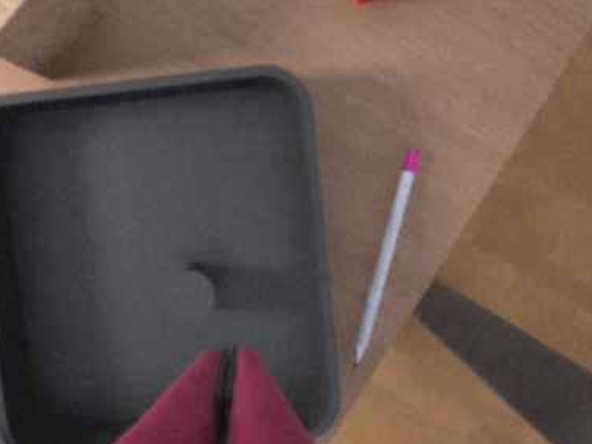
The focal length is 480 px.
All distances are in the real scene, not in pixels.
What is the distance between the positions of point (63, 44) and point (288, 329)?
21.9 centimetres

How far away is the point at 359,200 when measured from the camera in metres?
0.307

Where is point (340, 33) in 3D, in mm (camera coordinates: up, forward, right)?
(115, 295, 27)

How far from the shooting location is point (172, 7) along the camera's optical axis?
28.5 centimetres

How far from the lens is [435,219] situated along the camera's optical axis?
12.28 inches

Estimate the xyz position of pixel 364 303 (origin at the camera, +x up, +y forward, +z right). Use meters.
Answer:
(-0.051, 0.314, 0.042)

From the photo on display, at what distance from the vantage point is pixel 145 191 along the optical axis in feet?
0.959

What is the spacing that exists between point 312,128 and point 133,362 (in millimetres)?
186

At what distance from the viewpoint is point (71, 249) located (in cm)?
29.2

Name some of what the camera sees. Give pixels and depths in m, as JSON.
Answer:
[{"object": "tray", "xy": [117, 235], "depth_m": 0.294}, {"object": "pen", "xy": [386, 251], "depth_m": 0.304}]

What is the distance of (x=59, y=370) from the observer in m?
0.300

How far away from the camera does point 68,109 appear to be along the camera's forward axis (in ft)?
0.929

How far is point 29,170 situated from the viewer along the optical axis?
285 millimetres
